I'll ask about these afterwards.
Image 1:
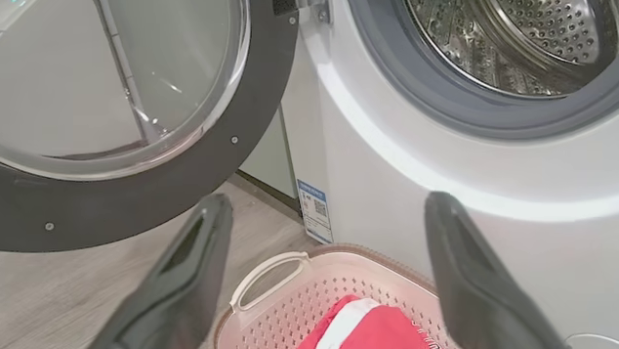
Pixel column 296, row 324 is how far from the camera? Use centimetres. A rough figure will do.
Maybe 65 cm.
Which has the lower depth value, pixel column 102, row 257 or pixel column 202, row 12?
Pixel column 202, row 12 is nearer the lens.
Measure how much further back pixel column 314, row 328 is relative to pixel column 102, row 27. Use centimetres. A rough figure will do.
It's 22 cm farther away.
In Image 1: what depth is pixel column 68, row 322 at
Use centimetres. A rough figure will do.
Roughly 82 cm from the viewpoint.
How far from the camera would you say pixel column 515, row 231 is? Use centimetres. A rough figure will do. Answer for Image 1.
The camera is 50 cm from pixel column 515, row 231.
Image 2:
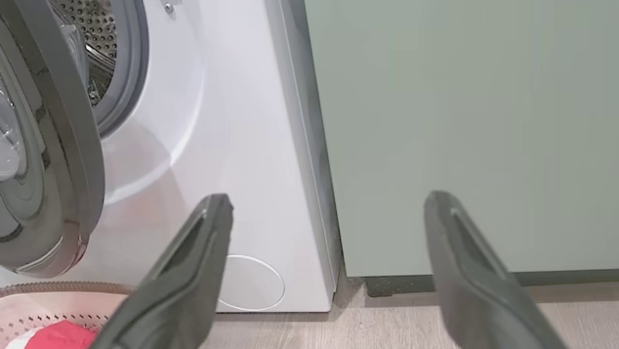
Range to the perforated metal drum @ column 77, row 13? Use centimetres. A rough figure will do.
52 cm, roughly.
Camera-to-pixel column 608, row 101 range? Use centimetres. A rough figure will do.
About 48 cm.
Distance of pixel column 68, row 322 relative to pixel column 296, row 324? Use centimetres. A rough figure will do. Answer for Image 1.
Roughly 42 cm in a straight line.
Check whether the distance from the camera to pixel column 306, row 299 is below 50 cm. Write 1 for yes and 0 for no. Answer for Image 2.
0
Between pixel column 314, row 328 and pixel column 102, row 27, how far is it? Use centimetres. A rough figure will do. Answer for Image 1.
Best guess: 46 cm.
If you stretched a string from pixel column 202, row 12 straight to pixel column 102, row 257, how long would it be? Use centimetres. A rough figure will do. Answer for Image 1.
About 64 cm, straight-line.
